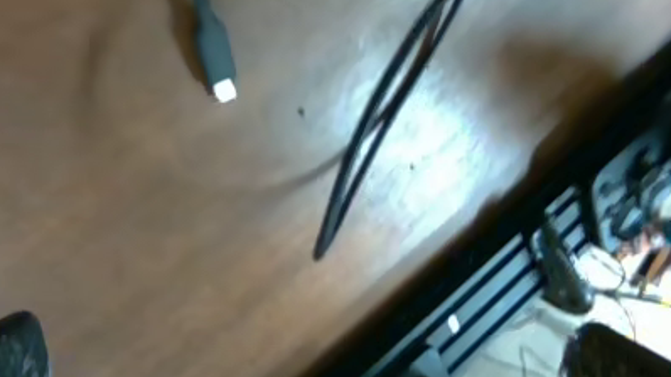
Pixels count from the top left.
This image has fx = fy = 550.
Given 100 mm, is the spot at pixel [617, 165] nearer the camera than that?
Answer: no
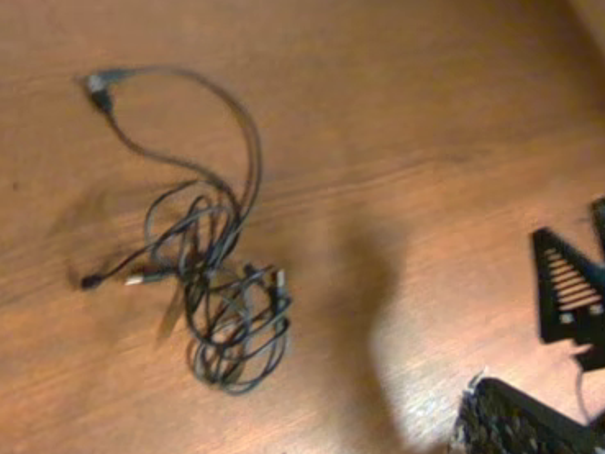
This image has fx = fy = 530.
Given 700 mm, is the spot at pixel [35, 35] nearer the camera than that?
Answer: yes
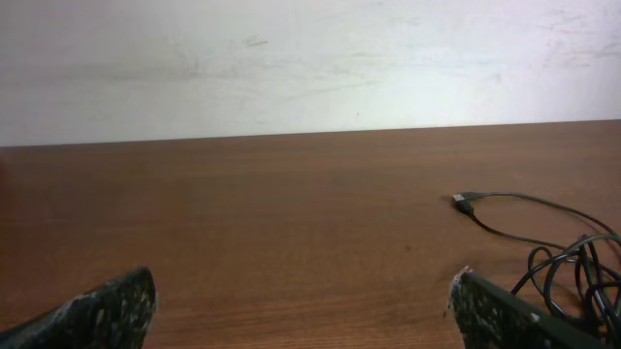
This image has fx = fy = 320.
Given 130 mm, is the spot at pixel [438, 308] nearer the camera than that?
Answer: no
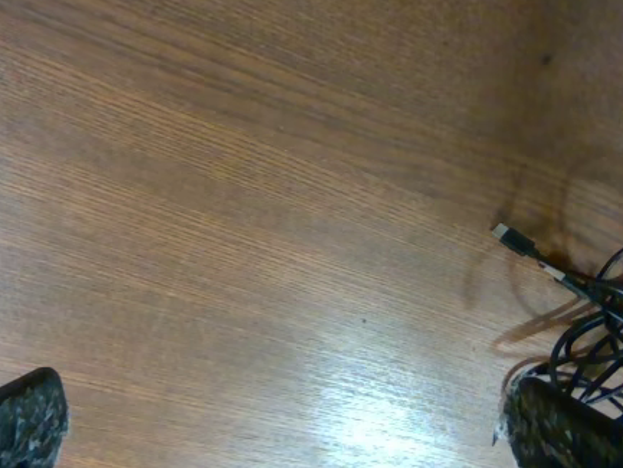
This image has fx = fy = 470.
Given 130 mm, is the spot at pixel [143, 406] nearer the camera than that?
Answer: no
